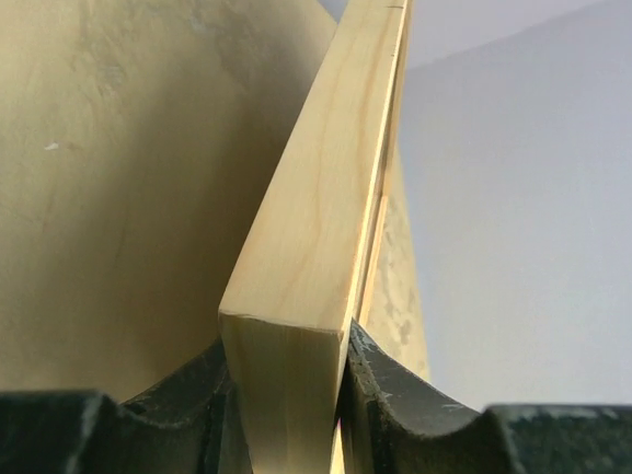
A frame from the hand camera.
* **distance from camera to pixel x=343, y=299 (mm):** 86
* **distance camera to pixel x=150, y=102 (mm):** 300
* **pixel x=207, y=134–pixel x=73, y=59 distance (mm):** 106
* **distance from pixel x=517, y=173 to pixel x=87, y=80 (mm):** 582
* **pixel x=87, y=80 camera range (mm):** 260
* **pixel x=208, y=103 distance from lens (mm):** 351
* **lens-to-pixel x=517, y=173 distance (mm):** 673
